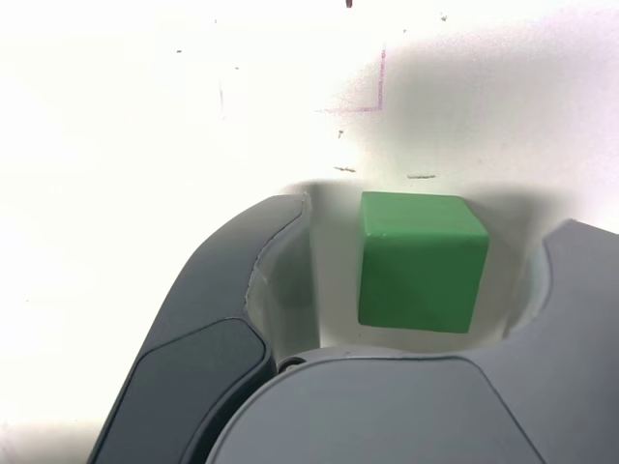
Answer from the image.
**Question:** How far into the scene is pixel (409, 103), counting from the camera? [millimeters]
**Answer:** 135 mm

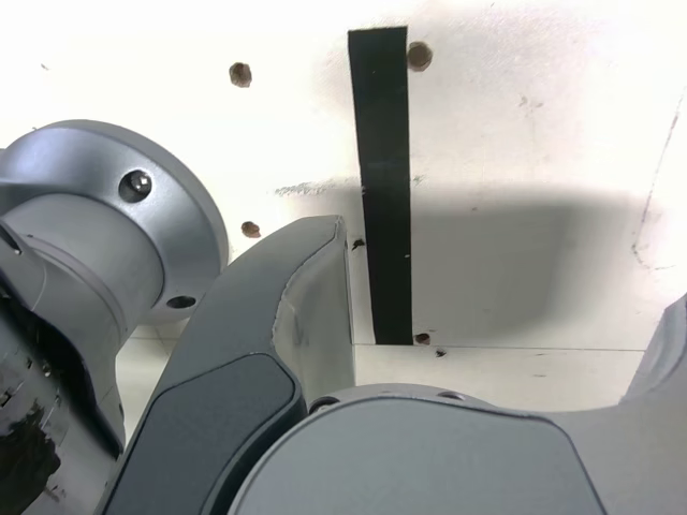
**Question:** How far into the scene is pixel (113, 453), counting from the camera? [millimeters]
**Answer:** 159 mm

